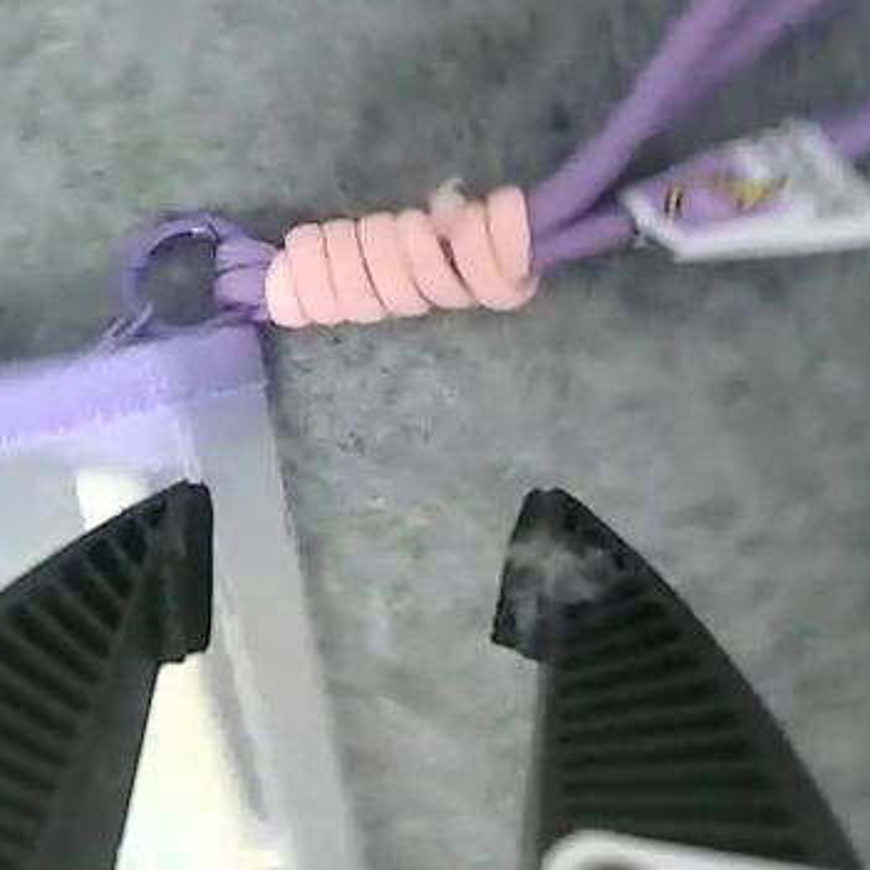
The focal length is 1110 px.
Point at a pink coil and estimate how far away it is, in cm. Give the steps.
Position in the image: (373, 268)
Endpoints: (270, 267), (530, 244)
Size in pixels = √((530 − 270)² + (267 − 244)²) = 261 px
Actual size ≈ 4.0 cm
Distance = focal length × actual size / size in pixels = 1110 × 4.0 / 261 = 17.0 cm
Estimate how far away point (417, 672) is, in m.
0.18
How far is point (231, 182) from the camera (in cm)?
18.6
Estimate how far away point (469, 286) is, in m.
0.17
